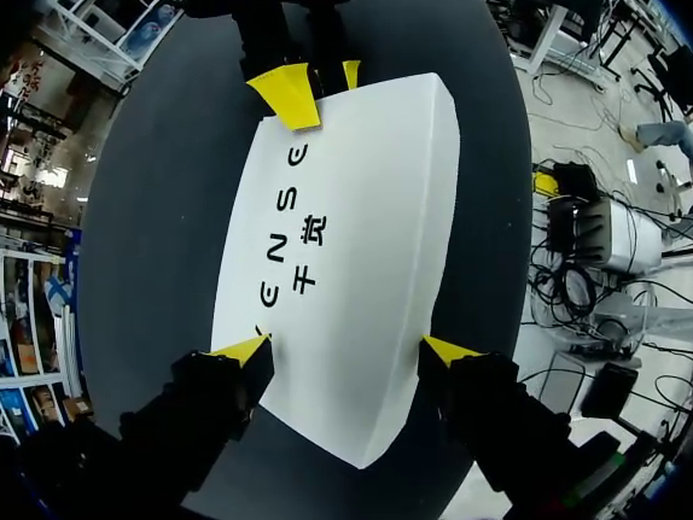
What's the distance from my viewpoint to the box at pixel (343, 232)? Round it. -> 11 centimetres.
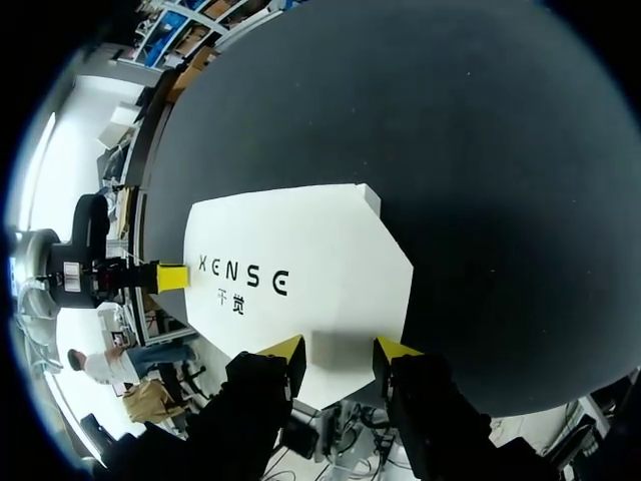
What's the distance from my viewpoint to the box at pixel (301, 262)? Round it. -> 14 centimetres.
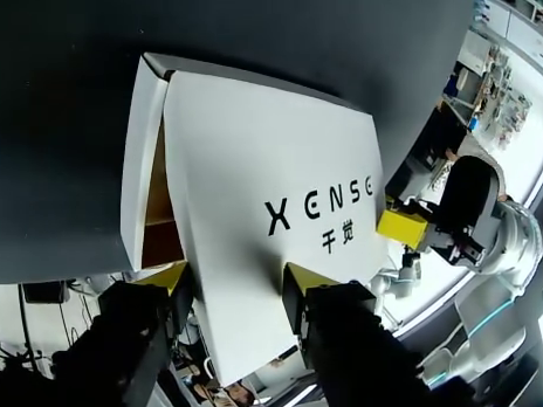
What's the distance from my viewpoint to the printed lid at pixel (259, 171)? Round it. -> 12 centimetres.
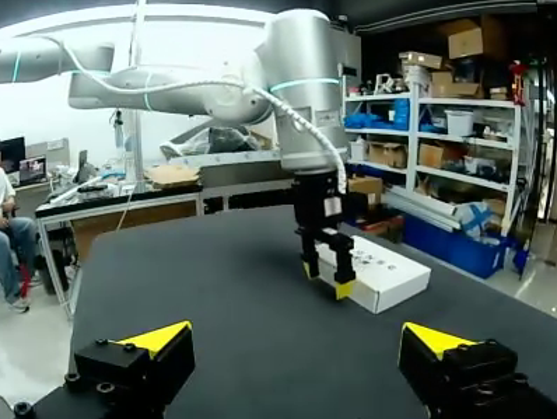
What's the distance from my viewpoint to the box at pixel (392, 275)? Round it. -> 46 centimetres.
